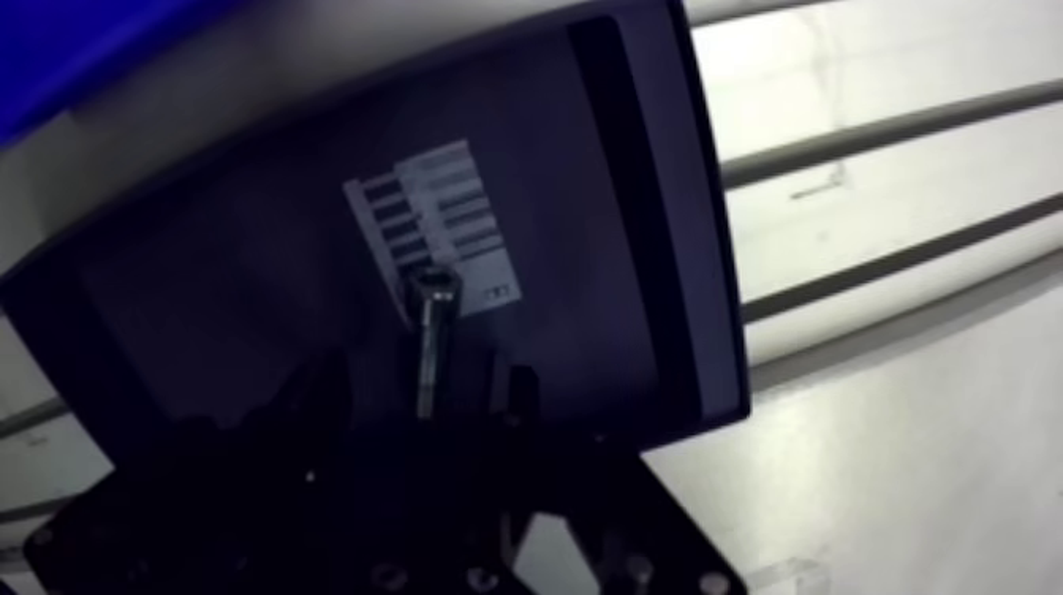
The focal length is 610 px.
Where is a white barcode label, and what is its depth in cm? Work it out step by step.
Location: (423, 209)
Edges: (377, 261), (494, 216)
Size in the image = sqrt((494 - 377)^2 + (261 - 216)^2) = 125 px
True size ≈ 3.5 cm
Depth = focal length * true size / size in the image = 610 * 3.5 / 125 = 17.1 cm
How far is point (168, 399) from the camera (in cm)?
18.8
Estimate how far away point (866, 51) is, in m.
0.150
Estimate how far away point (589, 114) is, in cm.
15.0
